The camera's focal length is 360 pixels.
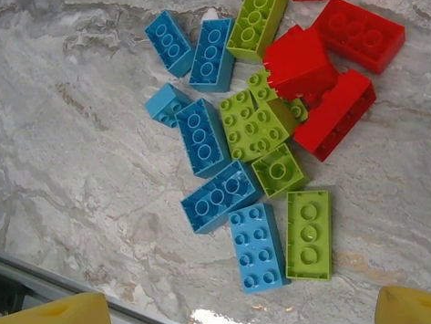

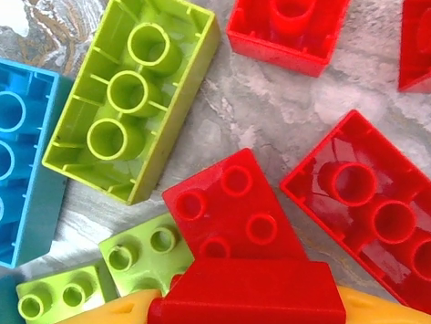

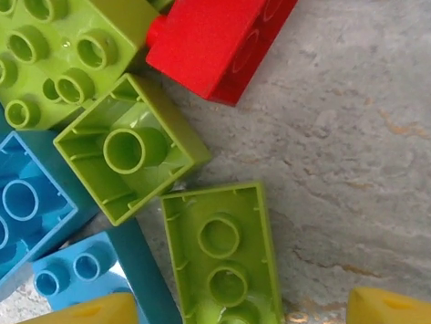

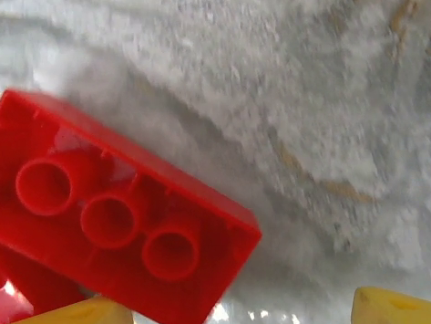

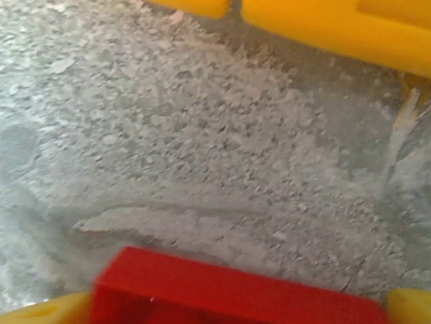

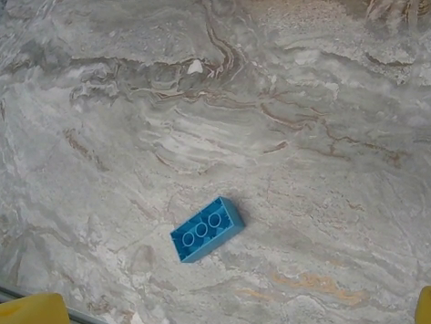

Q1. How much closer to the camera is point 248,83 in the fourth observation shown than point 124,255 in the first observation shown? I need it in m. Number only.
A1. 0.254

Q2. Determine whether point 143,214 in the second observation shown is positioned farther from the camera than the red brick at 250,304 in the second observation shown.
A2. yes

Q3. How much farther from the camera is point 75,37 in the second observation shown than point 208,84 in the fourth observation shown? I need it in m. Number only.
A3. 0.038

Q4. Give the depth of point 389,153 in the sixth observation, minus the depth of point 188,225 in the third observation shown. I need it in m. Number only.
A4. 0.154

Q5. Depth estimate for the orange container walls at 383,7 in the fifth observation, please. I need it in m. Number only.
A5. 0.047

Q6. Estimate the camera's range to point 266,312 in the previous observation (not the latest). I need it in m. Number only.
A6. 0.074

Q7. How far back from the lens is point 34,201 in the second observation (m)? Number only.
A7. 0.118

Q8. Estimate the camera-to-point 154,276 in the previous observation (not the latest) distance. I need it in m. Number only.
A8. 0.081

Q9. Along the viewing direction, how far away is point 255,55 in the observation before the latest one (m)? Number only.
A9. 0.084

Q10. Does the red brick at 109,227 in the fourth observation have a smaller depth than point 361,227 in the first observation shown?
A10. yes

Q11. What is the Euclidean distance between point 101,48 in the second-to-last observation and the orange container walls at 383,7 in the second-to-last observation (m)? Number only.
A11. 0.063

